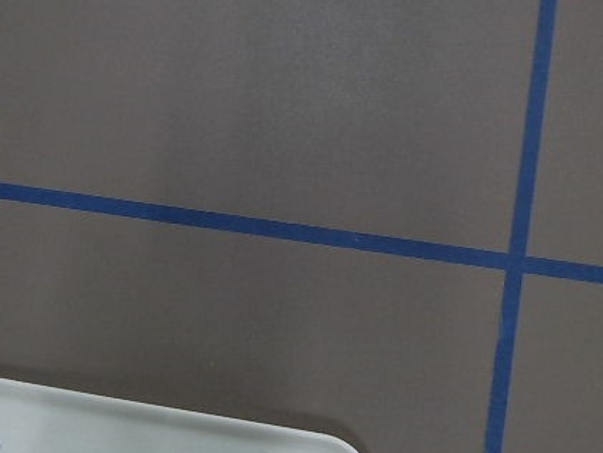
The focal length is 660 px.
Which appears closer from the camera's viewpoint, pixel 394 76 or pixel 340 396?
pixel 340 396

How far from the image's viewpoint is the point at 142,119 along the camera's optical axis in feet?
1.330

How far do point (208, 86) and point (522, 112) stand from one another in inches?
7.47

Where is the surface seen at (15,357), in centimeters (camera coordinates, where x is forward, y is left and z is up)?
(37.8, 17.1, -7.8)

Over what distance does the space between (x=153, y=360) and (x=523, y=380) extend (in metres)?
0.214

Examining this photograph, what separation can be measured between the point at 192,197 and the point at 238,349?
9.6cm

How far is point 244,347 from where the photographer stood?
384 millimetres

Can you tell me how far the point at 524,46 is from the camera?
0.421 metres

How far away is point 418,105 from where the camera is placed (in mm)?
413

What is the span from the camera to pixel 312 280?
1.288 ft

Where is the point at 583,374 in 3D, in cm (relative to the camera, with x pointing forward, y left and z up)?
(38.8, -16.0, -8.5)

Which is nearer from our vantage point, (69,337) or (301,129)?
(69,337)

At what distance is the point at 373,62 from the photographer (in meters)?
0.416

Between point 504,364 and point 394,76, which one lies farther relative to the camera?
point 394,76

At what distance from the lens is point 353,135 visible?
1.339 ft

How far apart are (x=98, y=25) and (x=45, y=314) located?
184 millimetres

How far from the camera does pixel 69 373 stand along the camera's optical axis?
377mm

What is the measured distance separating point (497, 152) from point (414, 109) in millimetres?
55

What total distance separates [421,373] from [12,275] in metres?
0.251

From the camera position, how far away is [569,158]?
41.0cm

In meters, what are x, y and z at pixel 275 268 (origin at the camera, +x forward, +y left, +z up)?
(0.393, 0.015, -0.025)
